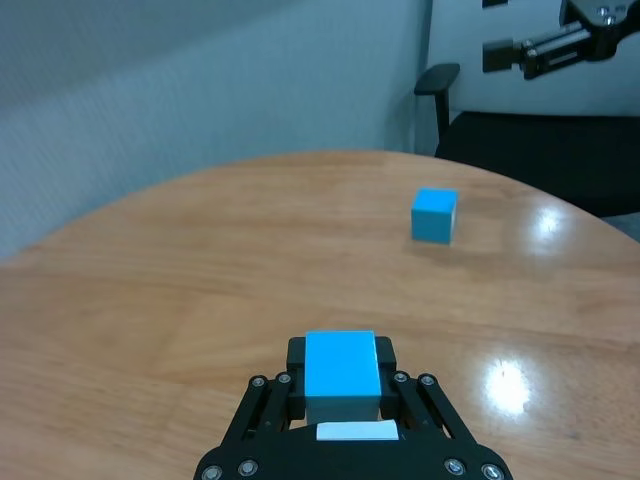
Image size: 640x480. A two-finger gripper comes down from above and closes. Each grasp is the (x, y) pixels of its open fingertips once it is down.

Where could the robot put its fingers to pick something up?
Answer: [[401, 220], [468, 228]]

